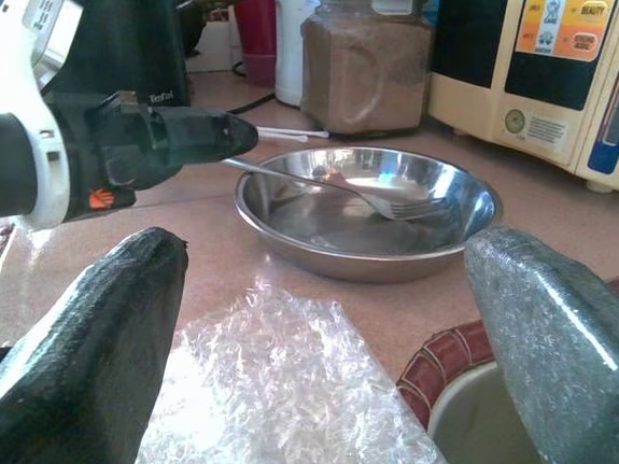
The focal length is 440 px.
From the viewpoint of this photo, the fork at pixel x=338, y=185 is 32.0 centimetres away.
The distance from the camera to the spot at x=39, y=74 is 21.0 centimetres.
The estimated distance from the fork at pixel x=338, y=185 to the spot at x=522, y=58 is 18.2 centimetres.
The distance of the spot at x=562, y=443 from the spot at x=509, y=19 is about 36.3 centimetres.
Between the spot at x=39, y=74 and the spot at x=54, y=241, the distance is 12.0 centimetres.
The distance from the camera to the spot at x=287, y=398 comes out to 14.6 centimetres.
From the viewpoint of this photo, the spot at x=461, y=234 is 26.7 centimetres away.
From the viewpoint of this photo, the spot at x=522, y=58 is 33.8 centimetres away.
